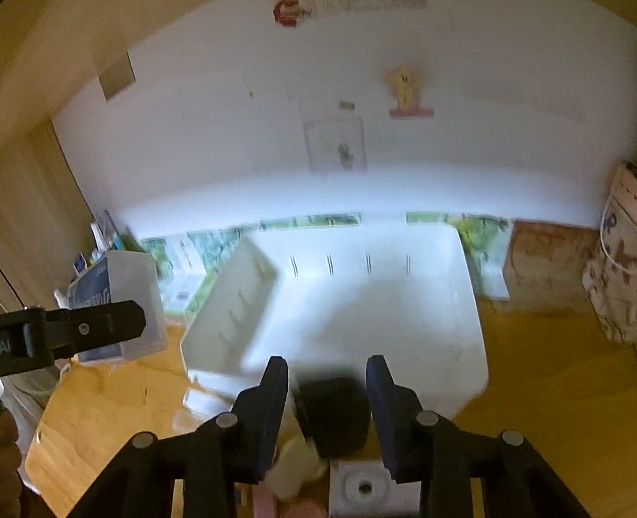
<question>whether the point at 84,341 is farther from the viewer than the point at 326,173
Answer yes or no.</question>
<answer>no</answer>
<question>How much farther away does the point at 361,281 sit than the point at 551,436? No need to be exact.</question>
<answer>244 mm</answer>
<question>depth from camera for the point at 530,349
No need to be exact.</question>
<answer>281 mm</answer>
